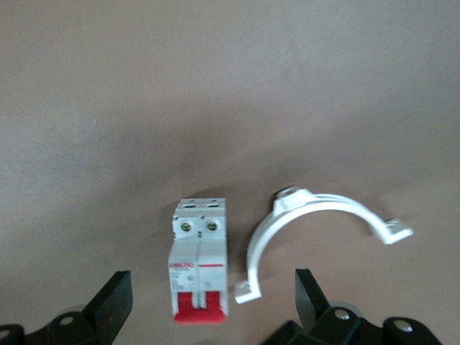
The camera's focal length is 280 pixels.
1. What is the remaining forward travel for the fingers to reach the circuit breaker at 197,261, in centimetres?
1.0 centimetres
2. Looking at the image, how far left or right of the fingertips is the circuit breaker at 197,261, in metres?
left 0.011 metres
